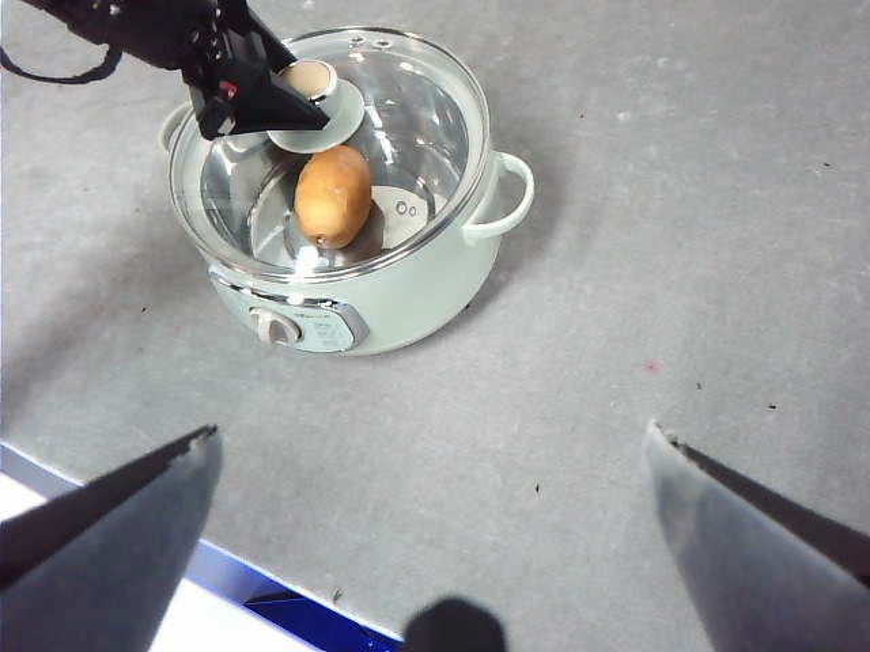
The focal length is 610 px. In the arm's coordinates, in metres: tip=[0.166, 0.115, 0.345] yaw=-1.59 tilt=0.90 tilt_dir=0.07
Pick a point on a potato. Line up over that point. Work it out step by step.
Potato: at (333, 197)
Spot straight below the gripper: (493, 605)
Offset right in the image: about -0.108 m
Offset up in the image: about 0.270 m
Image right, in the arm's axes = (cos(yaw), sin(yaw)) = (cos(-1.59), sin(-1.59)) = (-0.019, -1.000)
Image up, in the arm's axes = (-sin(yaw), cos(yaw)) = (1.000, -0.019)
Move = offset right * image right + offset up * image up = -0.108 * (-0.019, -1.000) + 0.270 * (1.000, -0.019) = (0.272, 0.103) m
Target = tip + move = (0.166, 0.115) + (0.272, 0.103) = (0.438, 0.218) m
Distance to move = sqrt(0.272^2 + 0.103^2) = 0.291 m
Lined up to begin with (within 0.02 m)? 0.291 >= 0.02, so no
